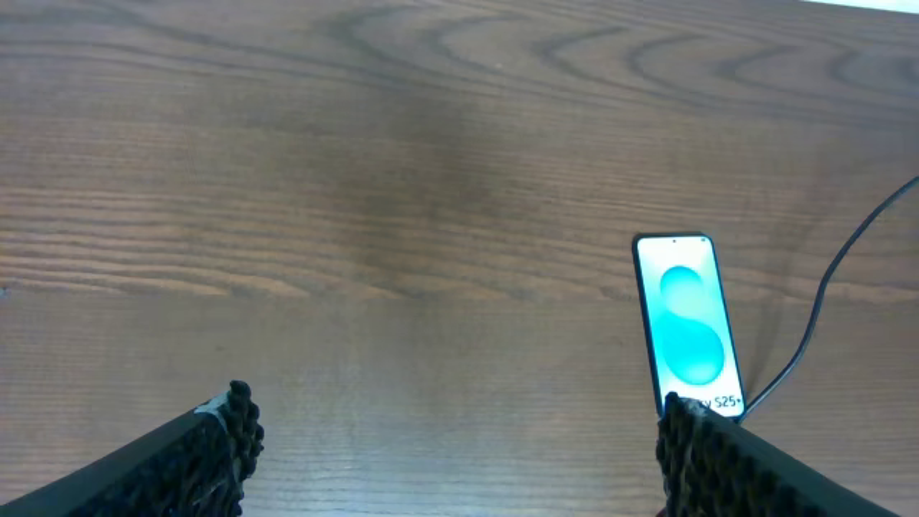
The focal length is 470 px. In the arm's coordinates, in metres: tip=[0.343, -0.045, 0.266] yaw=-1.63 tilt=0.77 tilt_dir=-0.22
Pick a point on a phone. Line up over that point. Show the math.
Phone: pixel (684, 308)
Spot straight below the gripper: (406, 407)
Offset right in the picture ≈ 0.234 m
Offset up in the picture ≈ 0.082 m
Picture right, in the arm's axes = (cos(yaw), sin(yaw)) = (cos(-1.63), sin(-1.63)) = (-0.059, -0.998)
Picture up, in the arm's axes = (-sin(yaw), cos(yaw)) = (0.998, -0.059)
Move = offset right × picture right + offset up × picture up = 0.234 × (-0.059, -0.998) + 0.082 × (0.998, -0.059) = (0.068, -0.238) m
New position = tip + move = (0.343, -0.045) + (0.068, -0.238) = (0.411, -0.283) m
Distance to move = √(0.068² + (-0.238)²) = 0.248 m
Lined up already (within 0.02 m)? 0.248 ≥ 0.02, so no
